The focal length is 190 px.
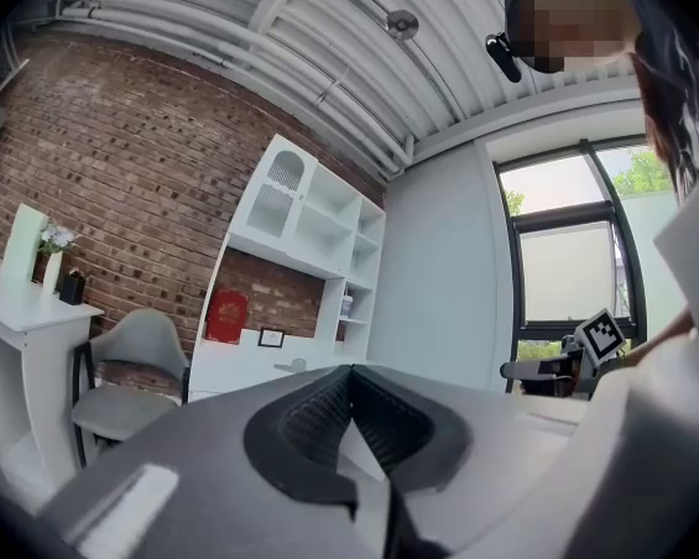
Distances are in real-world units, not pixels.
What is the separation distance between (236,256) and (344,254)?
67.7 cm

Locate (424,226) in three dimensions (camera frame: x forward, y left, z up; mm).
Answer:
(1570, -679, 473)

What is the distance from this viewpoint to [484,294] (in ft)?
3.552

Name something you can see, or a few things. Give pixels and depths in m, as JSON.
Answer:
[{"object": "clip", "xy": [291, 366], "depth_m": 0.705}]

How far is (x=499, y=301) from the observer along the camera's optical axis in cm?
98.5

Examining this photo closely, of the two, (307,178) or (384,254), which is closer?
(307,178)

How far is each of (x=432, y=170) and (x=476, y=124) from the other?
64.5 centimetres

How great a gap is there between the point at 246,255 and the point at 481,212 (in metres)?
1.707

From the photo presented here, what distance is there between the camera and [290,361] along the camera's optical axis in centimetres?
84.3

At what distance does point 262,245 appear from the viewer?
2.751 ft

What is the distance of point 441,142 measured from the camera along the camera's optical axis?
4.903 feet

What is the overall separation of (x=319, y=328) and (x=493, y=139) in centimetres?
222.9

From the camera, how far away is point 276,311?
1170 mm

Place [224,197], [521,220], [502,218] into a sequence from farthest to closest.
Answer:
[521,220] > [502,218] > [224,197]

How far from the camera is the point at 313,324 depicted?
1351mm

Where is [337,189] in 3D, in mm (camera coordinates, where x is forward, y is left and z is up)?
(1265, 91, 650)

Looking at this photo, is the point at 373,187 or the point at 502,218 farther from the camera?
the point at 373,187

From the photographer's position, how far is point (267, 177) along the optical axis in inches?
33.04
